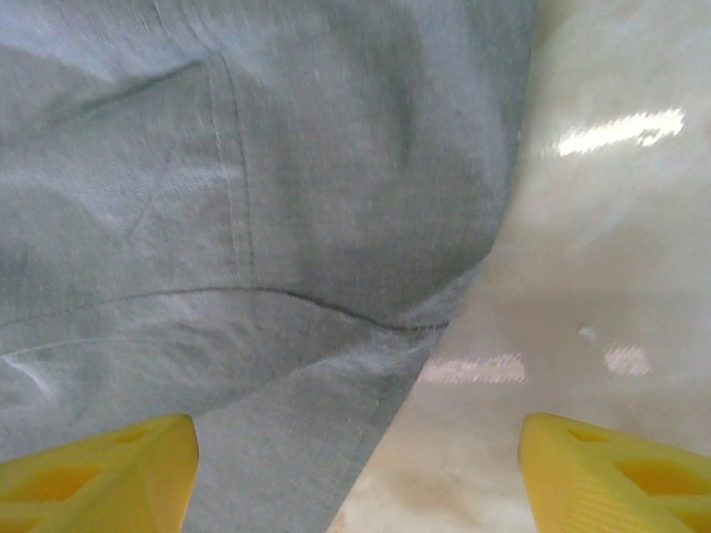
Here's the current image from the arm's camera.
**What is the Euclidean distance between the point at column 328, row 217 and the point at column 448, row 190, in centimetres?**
3.5

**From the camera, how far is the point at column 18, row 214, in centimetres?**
16.1

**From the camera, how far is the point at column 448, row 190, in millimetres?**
117

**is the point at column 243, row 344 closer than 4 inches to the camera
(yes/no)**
No.

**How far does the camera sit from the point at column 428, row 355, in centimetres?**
13.3

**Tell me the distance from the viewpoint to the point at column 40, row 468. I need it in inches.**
2.7

